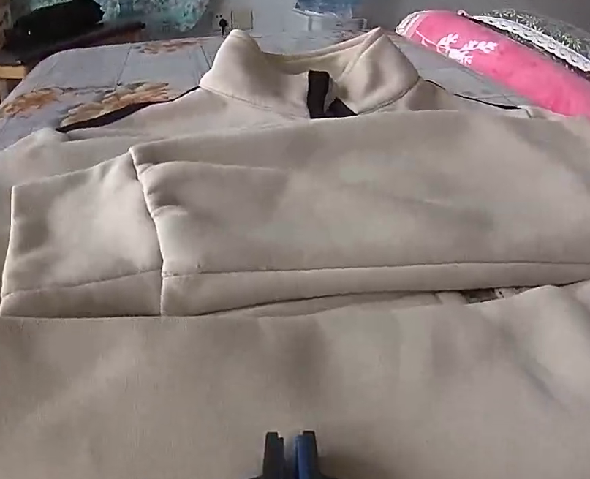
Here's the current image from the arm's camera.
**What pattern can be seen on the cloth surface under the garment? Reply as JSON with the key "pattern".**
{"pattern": "floral"}

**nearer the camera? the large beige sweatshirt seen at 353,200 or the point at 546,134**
For the large beige sweatshirt seen at 353,200 versus the point at 546,134, closer to the camera is the large beige sweatshirt seen at 353,200.

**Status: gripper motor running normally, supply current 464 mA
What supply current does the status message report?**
The reported supply current is 464 mA.

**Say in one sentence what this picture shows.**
A beige high-collared top with its sleeve folded across the front lies on a patterned cloth, with a gripper's tips showing at the bottom edge.

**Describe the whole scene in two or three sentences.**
A beige garment with a stand-up collar and dark trim fills most of the view, partly folded on a cloth-covered surface. A bright pink fabric item with a white leafy design sits behind it on the right, and a wall with a socket is in the background. The dark tips of a gripper poke in at the bottom.

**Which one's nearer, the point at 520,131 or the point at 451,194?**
The point at 520,131 and the point at 451,194 differ in depth, and the closer of them is the point at 451,194.

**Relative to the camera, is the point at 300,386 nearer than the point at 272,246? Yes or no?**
Yes.

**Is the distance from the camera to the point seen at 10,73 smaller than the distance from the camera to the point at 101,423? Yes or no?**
No.

